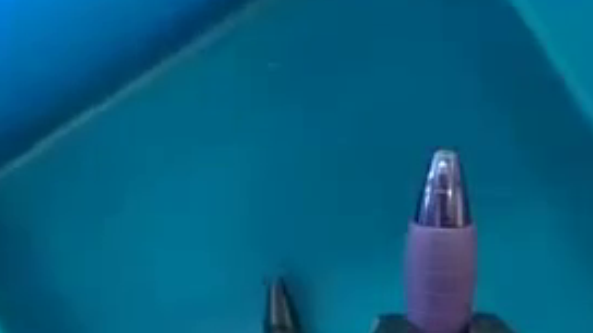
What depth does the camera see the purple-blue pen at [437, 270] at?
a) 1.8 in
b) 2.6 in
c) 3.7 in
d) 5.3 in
c) 3.7 in
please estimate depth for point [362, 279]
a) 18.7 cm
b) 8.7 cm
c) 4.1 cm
a) 18.7 cm
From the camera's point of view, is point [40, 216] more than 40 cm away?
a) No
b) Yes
a) No
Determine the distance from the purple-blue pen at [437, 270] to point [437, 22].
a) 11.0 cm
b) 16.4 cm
a) 11.0 cm
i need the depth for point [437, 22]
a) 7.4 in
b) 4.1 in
a) 7.4 in
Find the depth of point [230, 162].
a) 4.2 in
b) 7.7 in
b) 7.7 in
